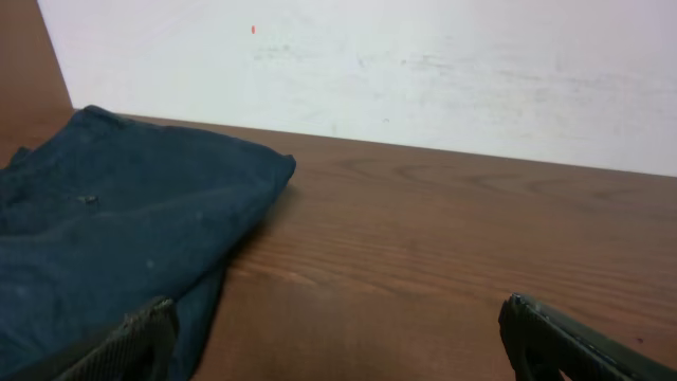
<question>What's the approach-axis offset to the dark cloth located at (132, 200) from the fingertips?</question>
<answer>19.2 cm</answer>
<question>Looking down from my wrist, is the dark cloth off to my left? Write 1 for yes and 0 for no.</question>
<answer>1</answer>
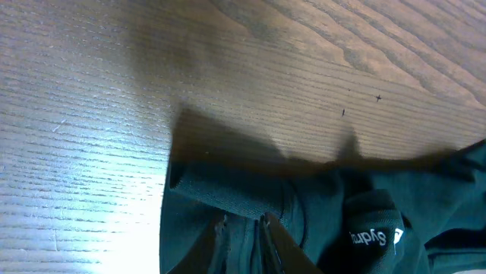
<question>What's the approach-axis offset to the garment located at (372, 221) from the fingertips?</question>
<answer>6.4 cm</answer>
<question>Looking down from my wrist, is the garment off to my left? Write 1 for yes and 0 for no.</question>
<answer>0</answer>
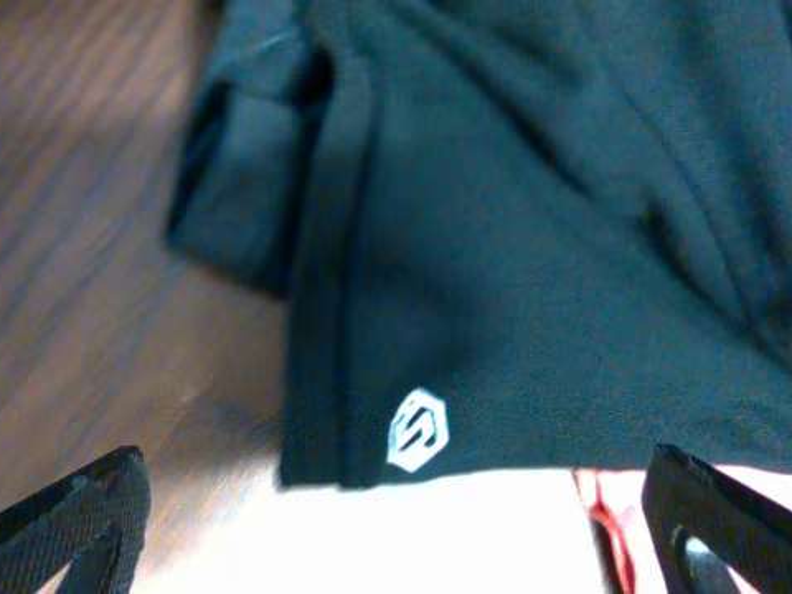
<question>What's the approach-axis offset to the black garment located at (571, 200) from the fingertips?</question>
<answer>6.8 cm</answer>
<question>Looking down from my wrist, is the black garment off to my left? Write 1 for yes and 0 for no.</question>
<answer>0</answer>
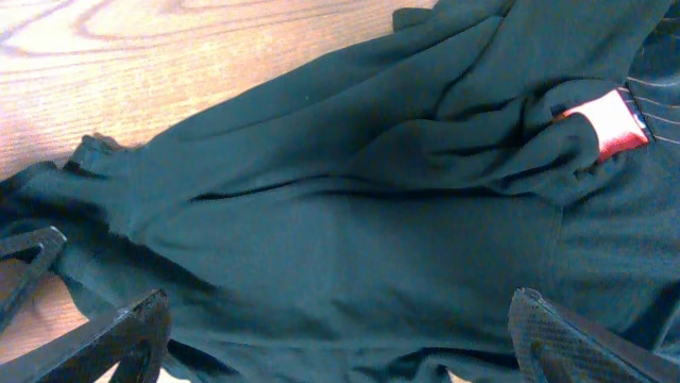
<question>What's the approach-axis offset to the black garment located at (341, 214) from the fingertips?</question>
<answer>16.9 cm</answer>
